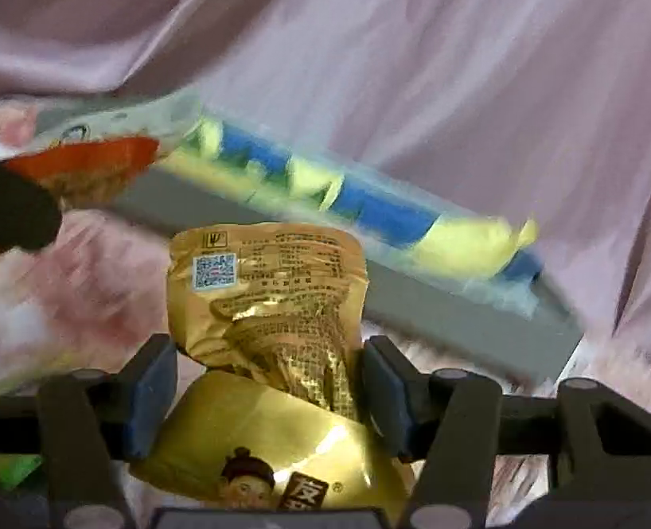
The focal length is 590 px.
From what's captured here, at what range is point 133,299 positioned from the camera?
1.077 ft

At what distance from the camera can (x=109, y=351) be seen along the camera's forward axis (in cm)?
31.2

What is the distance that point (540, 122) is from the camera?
573 millimetres

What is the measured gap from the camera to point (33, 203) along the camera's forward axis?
6.60 inches

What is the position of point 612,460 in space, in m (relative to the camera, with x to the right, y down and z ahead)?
(0.038, 0.027, 0.069)

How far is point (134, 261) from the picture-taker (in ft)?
1.089

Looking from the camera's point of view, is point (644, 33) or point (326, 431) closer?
point (326, 431)

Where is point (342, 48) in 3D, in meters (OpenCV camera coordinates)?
(0.020, -0.220, 0.575)

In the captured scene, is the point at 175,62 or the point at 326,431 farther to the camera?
the point at 175,62

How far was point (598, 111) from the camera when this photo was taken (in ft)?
1.875

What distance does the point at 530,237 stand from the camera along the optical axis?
1.693ft

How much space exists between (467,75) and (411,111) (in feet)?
0.220

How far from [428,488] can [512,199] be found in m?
0.586

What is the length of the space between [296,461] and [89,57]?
19.36 inches

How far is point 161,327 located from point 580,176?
49.1 centimetres

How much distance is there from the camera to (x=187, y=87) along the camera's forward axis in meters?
0.576

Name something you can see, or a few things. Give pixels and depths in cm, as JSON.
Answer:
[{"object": "gold pouch", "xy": [268, 308], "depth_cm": 14.1}]

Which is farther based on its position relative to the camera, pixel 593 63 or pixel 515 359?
pixel 593 63
